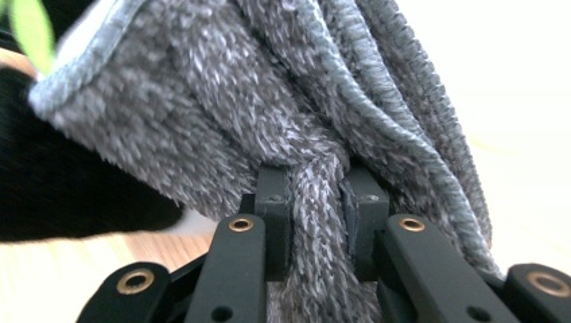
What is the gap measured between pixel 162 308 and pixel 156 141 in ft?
0.159

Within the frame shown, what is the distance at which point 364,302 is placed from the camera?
0.081 meters

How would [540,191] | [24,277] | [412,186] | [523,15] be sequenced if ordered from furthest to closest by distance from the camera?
[523,15]
[24,277]
[540,191]
[412,186]

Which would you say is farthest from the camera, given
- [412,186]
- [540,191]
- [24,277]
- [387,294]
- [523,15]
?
[523,15]

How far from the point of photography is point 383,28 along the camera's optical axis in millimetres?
83

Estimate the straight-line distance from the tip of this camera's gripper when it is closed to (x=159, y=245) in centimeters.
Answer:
10.7

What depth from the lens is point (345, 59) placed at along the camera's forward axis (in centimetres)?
8.2

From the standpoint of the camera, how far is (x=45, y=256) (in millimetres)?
181

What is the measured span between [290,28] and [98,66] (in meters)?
0.056

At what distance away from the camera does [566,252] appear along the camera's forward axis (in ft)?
0.424

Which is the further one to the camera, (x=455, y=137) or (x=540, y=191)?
(x=540, y=191)

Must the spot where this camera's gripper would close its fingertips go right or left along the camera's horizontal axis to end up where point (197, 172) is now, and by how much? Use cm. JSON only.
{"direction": "left", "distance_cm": 3.6}

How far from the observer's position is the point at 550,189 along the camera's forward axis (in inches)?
5.63

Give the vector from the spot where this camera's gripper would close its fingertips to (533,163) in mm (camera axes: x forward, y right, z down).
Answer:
(38, 121, -8)

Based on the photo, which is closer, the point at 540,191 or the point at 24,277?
the point at 540,191

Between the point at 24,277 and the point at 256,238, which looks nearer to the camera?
the point at 256,238

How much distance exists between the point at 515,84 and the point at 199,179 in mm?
193

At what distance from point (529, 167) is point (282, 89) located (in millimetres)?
144

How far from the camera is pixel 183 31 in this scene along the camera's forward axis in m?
0.081

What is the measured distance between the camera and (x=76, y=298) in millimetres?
163

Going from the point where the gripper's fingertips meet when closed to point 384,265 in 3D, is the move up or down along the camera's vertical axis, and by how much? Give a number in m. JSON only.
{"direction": "down", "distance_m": 0.017}

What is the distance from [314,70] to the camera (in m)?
0.082

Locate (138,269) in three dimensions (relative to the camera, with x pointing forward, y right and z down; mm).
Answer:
(61, -30, 22)

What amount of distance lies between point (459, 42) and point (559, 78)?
6.0cm

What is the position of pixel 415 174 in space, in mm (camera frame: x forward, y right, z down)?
(85, 38, 3)

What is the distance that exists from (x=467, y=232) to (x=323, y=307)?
0.153 ft

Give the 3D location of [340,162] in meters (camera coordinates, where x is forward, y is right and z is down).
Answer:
(0.088, 0.017, 0.000)
